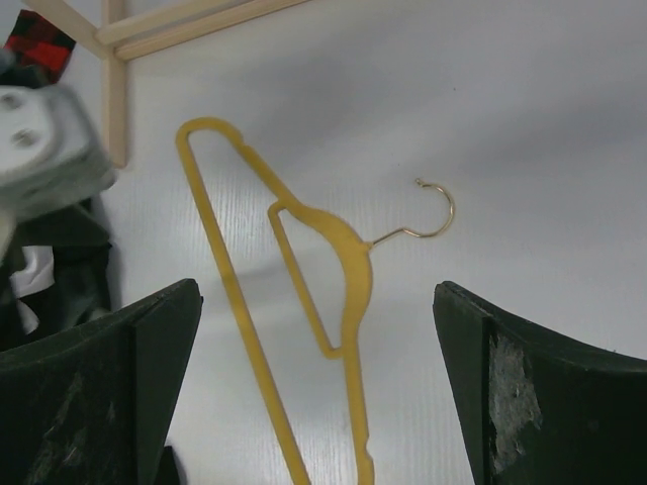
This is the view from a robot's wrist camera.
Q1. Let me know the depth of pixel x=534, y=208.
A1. The depth of pixel x=534, y=208 is 32.1cm.

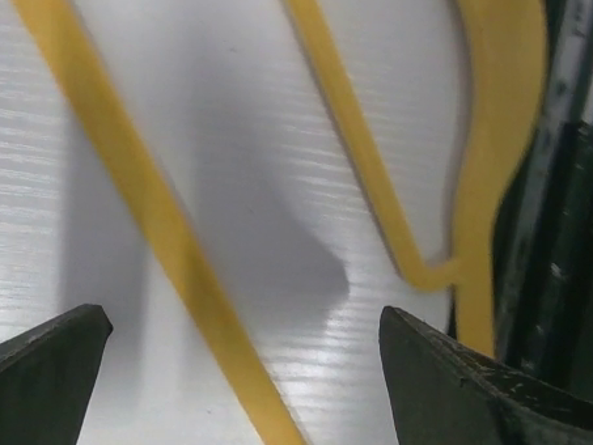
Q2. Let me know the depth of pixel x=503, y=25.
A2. The depth of pixel x=503, y=25 is 16.4cm.

